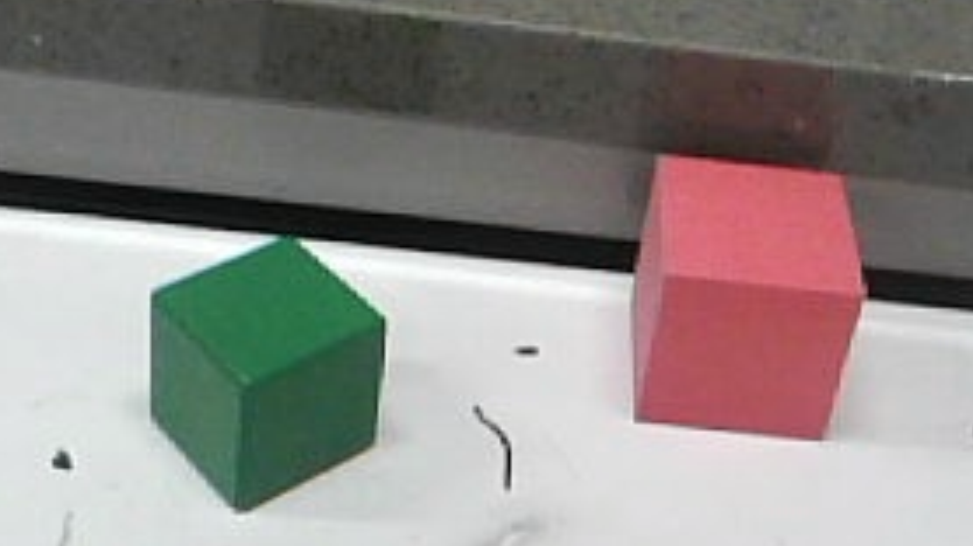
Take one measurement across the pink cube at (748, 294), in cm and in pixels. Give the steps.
Actual size: about 8.2 cm
Edges: (734, 430), (762, 165)
Apparent size = sqrt((762 - 734)^2 + (430 - 165)^2) = 266 px
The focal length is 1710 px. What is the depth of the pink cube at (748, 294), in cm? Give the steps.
Distance = focal length * actual size / apparent size = 1710 * 8.2 / 266 = 52.7 cm
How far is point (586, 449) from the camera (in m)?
0.511
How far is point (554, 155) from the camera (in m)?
0.559
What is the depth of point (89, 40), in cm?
53.9
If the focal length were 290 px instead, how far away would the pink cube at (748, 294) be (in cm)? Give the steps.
Distance = focal length * actual size / apparent size = 290 * 8.2 / 266 = 8.9 cm
